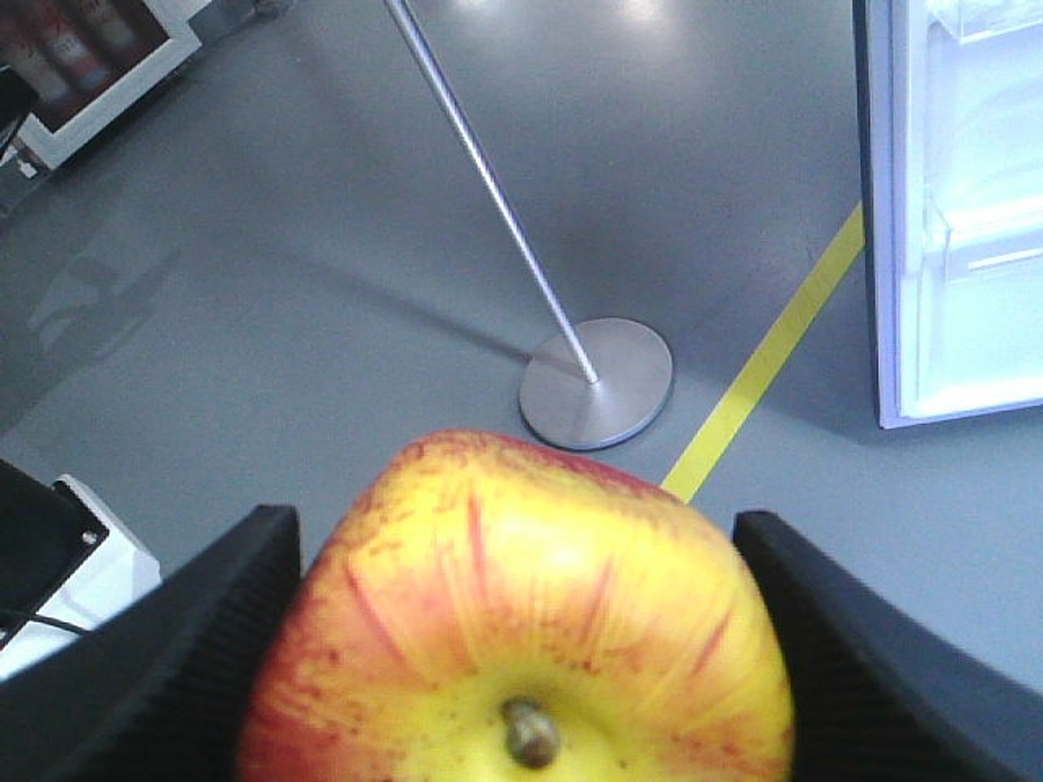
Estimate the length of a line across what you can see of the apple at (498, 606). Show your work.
Physical size ~ 5.5 cm
Edges: (292, 606), (763, 606)
Apparent size = 763 - 292 = 471 px
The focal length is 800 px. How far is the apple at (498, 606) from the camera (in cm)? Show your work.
Distance from the camera = focal length * physical size / apparent size = 800 * 5.5 / 471 = 9.3 cm
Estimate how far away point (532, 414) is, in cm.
143.3
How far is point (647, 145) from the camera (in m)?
1.864
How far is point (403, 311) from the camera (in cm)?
179.7
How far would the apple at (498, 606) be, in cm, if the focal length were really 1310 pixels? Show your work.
Distance from the camera = focal length * physical size / apparent size = 1310 * 5.5 / 471 = 15.3 cm
